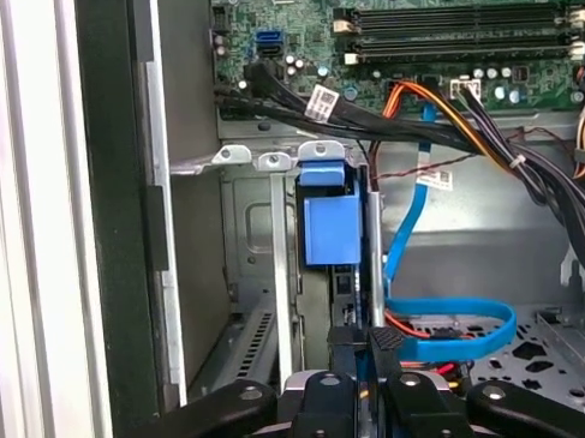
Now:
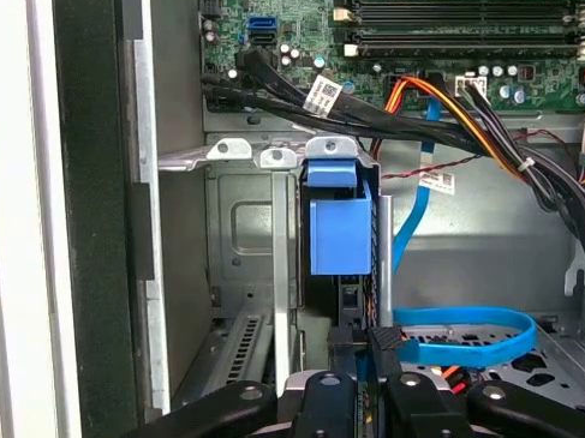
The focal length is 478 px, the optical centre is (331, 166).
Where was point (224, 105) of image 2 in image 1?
[235, 113]
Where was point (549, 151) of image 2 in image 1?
[546, 148]
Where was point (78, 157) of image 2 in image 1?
[101, 165]
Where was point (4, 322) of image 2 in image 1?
[42, 318]
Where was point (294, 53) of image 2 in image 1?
[299, 63]
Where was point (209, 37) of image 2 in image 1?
[220, 51]
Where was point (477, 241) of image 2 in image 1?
[480, 236]
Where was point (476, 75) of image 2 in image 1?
[470, 77]
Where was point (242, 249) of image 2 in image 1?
[256, 247]
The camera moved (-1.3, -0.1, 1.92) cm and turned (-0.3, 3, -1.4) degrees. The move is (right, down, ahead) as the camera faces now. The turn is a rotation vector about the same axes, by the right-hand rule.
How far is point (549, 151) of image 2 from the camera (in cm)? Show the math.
Match in image 1: (546, 148)
Lens distortion: small
Corrected for the turn = (546, 148) rotated by (0.3, -3, 1.4) degrees = (517, 151)
Parallax in x = 517 - 549 = -32 px
Pixels from centre = 517 - 331 = 186 px
Depth = (focal length × move right - pixels from centre × move ahead) / parallax = (478 × (-1.3) - 186 × 1.92) / (-32) = (-621.4 - 357.12) / (-32) = -978.52 / (-32) = 30.6 cm
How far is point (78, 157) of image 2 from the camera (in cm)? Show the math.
Match in image 1: (101, 165)
Lens distortion: small
Corrected for the turn = (101, 165) rotated by (0.3, -3, 1.4) degrees = (69, 156)
Parallax in x = 69 - 78 = -9 px, too small to triangulate
Depth ≈ 14.4 cm
